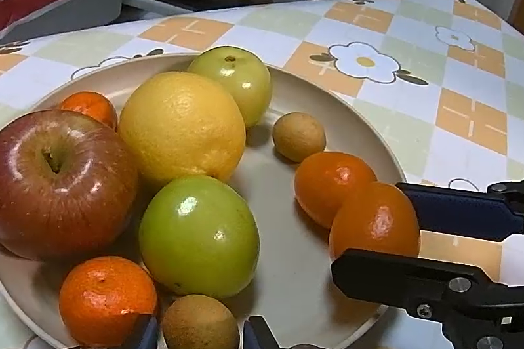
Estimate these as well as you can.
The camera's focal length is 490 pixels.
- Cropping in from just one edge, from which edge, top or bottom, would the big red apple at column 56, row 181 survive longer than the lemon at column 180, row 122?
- Top
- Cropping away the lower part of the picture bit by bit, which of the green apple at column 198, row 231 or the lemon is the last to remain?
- The lemon
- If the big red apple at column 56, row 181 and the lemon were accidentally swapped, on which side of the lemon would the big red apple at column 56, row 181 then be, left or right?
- Right
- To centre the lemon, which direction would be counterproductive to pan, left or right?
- Right
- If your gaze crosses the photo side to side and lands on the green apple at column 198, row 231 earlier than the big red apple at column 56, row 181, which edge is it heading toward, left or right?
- Left
